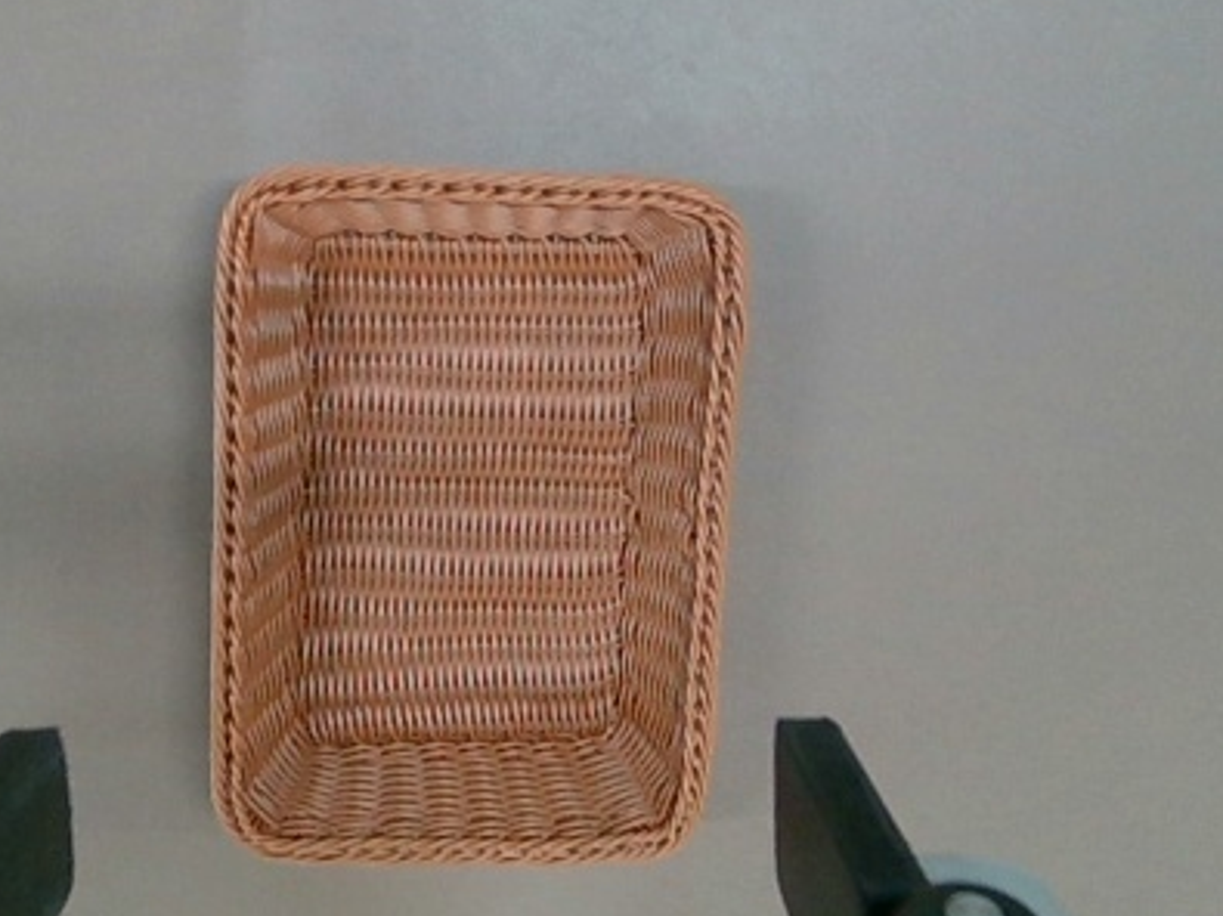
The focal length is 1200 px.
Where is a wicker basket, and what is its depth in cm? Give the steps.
Position in the image: (478, 366)
Endpoints: (475, 859), (482, 175)
Size in pixels = sqrt((482 - 475)^2 + (859 - 175)^2) = 684 px
Real size: about 33.9 cm
Distance = focal length * real size / size in pixels = 1200 * 33.9 / 684 = 59.5 cm
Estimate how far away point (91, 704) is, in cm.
63.5
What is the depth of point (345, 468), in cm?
62.1
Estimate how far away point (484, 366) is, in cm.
61.6
